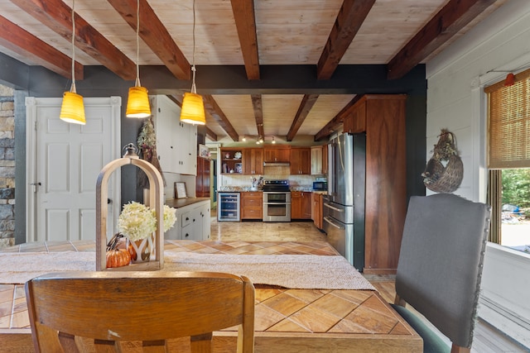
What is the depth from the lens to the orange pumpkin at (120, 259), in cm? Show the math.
Edge pixels: (106, 258), (130, 258)
Real size across the line of sight ~ 9.9 cm
Size in pixels = 130 - 106 = 24 px
Focal length ~ 250 px
Depth = focal length * real size / size in pixels = 250 * 9.9 / 24 = 103.1 cm
